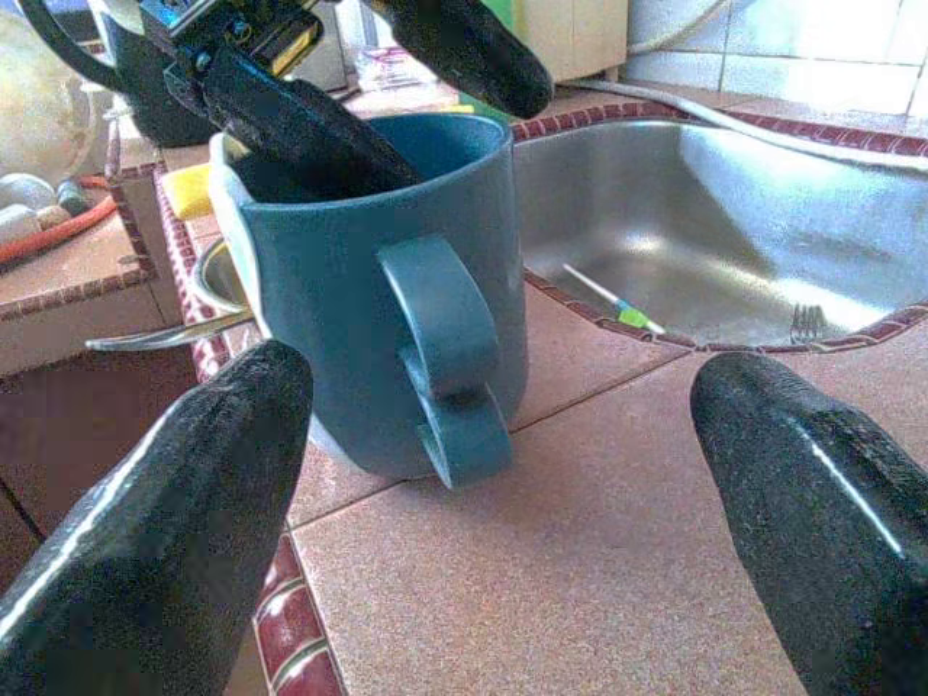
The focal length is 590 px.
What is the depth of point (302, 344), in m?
0.142
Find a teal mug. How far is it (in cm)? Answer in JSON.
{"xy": [395, 289], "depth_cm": 12.1}
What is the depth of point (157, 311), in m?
0.642
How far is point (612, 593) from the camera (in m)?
0.142
